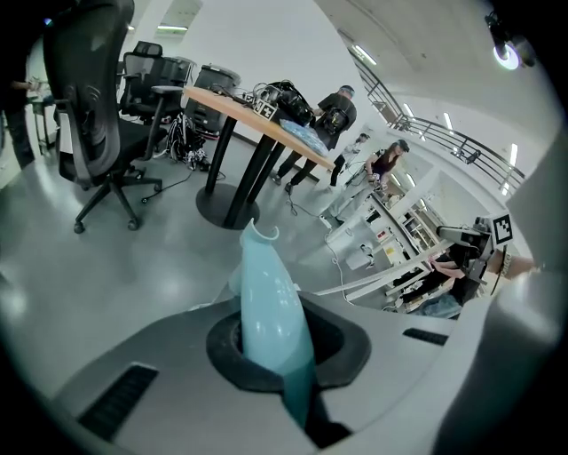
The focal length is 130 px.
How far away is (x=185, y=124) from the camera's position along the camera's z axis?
3.230 feet

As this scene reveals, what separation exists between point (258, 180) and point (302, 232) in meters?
0.72

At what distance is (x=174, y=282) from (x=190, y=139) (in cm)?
136.6

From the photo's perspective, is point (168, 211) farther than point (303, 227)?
No

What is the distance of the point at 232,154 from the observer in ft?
6.04

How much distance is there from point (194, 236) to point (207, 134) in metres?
1.88

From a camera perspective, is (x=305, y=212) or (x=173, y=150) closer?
(x=173, y=150)

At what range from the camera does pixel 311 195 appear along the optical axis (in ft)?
7.86

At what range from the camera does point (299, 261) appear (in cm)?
117.9

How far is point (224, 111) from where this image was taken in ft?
1.04

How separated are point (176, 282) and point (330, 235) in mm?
1571

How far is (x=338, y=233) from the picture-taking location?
1.54 metres

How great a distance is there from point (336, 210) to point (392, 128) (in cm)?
474.4

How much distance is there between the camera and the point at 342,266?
58.85 inches

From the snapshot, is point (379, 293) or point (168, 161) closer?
point (168, 161)

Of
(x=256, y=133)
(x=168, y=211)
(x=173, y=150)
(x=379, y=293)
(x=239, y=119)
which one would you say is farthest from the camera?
(x=256, y=133)

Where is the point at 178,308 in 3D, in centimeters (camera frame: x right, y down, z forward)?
(-52.2, 40.4, 50.0)

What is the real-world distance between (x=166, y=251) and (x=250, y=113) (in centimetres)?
83.7

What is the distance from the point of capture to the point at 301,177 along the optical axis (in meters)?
1.91

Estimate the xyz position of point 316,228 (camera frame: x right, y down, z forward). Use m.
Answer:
(0.416, 0.022, 1.717)

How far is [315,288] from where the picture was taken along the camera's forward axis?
1.07 metres

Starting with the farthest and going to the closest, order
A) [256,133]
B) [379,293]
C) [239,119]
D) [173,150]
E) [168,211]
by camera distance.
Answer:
[256,133] > [379,293] > [173,150] > [168,211] > [239,119]

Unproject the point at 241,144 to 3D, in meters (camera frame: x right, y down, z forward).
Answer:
(-0.830, -1.615, 2.306)
